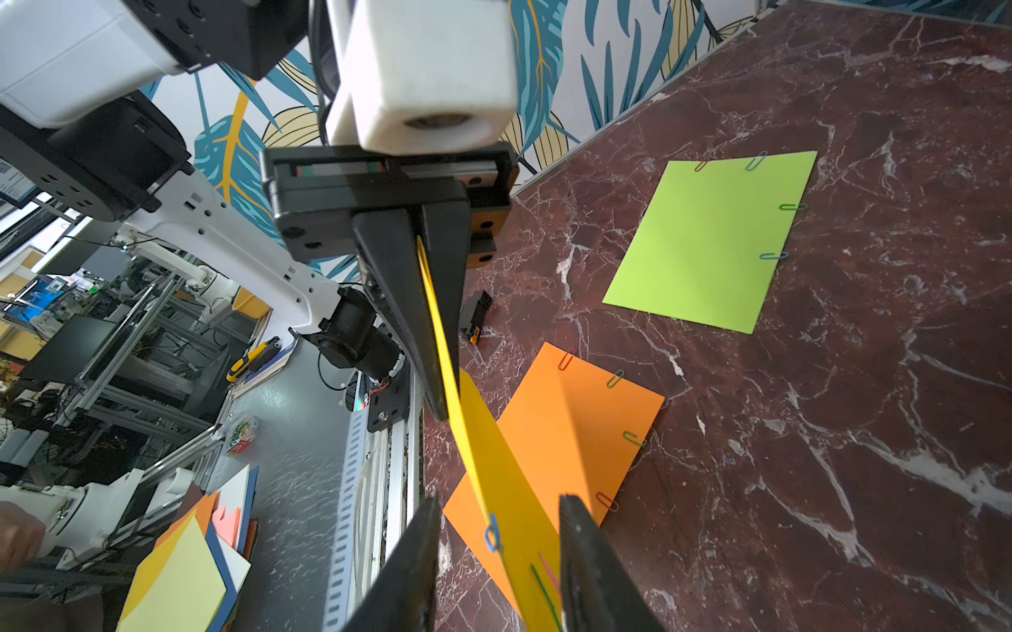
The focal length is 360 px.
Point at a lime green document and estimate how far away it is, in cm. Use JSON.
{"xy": [693, 273], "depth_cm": 37.2}
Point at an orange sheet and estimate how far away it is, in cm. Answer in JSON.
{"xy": [567, 417], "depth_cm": 36.4}
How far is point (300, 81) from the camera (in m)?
0.565
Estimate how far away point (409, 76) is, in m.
0.068
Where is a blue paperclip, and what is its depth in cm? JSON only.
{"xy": [497, 547], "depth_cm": 9.9}
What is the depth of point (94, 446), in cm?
195.9
